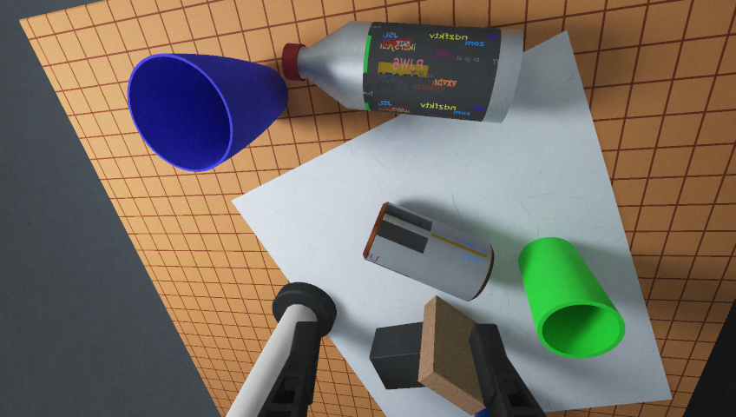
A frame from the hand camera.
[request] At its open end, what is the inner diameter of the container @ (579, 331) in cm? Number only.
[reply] 5.7
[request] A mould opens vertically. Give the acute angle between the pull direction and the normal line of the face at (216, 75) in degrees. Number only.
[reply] 88
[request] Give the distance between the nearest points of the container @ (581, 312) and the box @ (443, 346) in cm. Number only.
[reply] 8.8
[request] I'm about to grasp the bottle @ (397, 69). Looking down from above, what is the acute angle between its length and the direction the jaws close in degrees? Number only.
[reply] 3
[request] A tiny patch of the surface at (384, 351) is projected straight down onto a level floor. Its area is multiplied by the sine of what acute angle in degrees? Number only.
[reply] 0
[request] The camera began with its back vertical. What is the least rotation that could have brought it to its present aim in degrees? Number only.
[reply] 60
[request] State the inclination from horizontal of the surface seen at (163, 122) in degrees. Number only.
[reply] 86
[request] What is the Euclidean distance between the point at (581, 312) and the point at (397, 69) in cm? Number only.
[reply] 28.3
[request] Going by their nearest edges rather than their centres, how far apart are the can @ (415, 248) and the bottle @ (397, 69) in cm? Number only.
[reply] 9.2
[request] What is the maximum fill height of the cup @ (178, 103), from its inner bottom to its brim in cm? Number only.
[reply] 11.8
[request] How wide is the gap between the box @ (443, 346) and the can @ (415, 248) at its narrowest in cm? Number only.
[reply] 4.3
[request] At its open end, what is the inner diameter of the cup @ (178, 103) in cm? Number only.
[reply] 7.8
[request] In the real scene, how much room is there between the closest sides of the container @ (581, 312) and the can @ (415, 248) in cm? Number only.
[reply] 3.7
